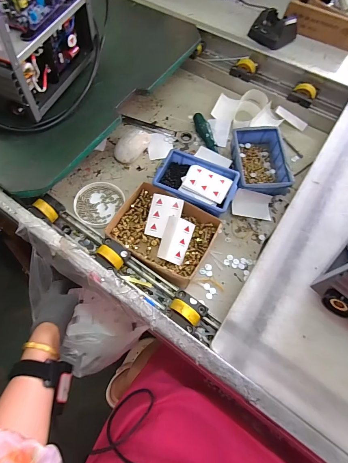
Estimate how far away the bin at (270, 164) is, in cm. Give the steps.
Edge pixels: (262, 127), (263, 194)
Real size ≈ 13.5 cm
Size in the image = √((263 − 262)² + (194 − 127)²) = 67 px
Focal length ≈ 280 px
Depth = focal length × real size / size in the image = 280 × 13.5 / 67 = 56.4 cm
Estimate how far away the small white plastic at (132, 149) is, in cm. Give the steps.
Edge pixels: (144, 131), (118, 162)
Real size ≈ 8.9 cm
Size in the image = √((144 − 118)² + (162 − 131)²) = 40 px
Depth = focal length × real size / size in the image = 280 × 8.9 / 40 = 62.3 cm
